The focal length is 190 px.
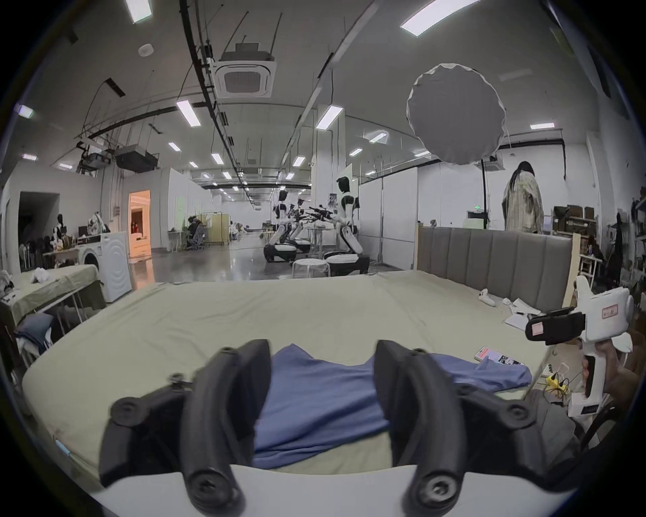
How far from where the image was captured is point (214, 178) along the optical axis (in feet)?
25.32

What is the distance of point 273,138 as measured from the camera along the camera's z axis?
745.1 cm

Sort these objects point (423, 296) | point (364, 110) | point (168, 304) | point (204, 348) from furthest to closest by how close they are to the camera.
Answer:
point (364, 110)
point (423, 296)
point (168, 304)
point (204, 348)

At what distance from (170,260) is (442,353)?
6226 mm

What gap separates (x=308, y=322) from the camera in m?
0.63

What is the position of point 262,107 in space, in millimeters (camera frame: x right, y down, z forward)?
(-2200, -5537, 5289)

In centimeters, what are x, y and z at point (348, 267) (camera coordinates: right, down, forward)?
(37.6, 11.8, 278.5)

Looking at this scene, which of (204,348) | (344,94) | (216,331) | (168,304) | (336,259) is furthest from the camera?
(344,94)

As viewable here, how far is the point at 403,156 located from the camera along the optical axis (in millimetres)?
8510

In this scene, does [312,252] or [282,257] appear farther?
[312,252]

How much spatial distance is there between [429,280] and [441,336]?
0.70 m

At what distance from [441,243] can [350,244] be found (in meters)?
1.86

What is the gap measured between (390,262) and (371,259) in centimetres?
65.5

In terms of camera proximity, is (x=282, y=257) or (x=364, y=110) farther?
(x=364, y=110)

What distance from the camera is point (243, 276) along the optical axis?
10.103 ft

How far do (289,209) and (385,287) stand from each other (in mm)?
3623

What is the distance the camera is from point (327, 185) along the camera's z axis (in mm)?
6260

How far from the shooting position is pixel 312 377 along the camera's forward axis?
14.25 inches

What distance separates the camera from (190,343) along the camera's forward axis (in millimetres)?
428

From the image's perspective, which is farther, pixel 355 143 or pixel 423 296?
pixel 355 143

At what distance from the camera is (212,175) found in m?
7.66

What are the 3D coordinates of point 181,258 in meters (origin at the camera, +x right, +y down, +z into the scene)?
(-4.166, -0.021, 4.639)

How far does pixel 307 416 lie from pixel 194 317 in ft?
1.84
